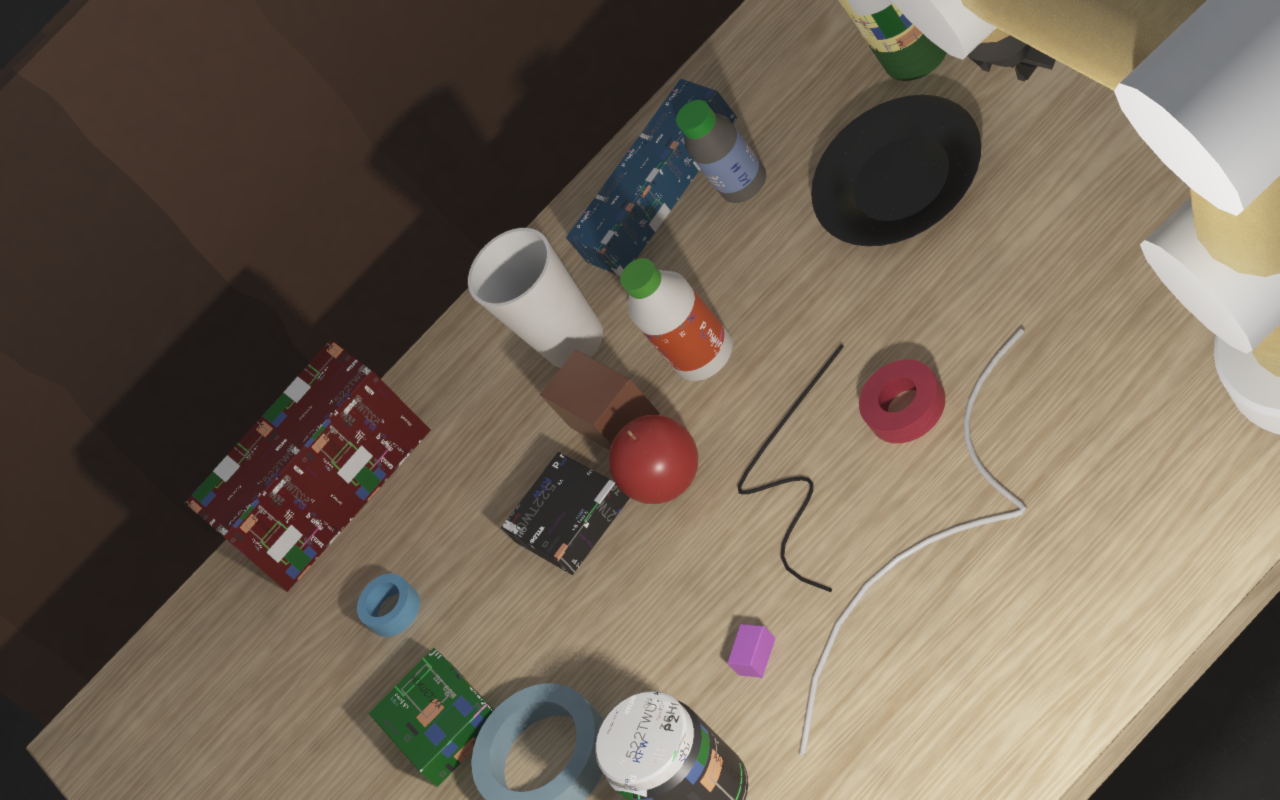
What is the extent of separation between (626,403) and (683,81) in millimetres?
326

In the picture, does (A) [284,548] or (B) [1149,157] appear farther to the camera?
(A) [284,548]

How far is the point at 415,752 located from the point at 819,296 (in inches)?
19.25

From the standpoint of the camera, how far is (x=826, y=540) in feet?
7.533

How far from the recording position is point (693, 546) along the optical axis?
92.68 inches

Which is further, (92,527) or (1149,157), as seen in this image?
(92,527)

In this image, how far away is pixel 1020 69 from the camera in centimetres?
225.9

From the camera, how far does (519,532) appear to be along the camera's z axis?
2.411 metres

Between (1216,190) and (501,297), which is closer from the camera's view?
(1216,190)

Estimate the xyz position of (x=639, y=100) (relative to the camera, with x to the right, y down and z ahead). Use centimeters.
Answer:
(0.0, -29.1, 292.3)

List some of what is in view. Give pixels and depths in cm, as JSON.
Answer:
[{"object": "block", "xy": [595, 399], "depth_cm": 241.1}]

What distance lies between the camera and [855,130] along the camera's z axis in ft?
8.169

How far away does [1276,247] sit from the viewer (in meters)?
1.962

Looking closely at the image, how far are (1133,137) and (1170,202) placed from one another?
3.06 inches

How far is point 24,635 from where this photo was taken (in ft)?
9.162

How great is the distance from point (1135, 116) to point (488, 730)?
0.784m

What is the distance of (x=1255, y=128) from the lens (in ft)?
5.705

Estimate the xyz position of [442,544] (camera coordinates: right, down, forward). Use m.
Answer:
(-0.163, 0.119, 2.480)
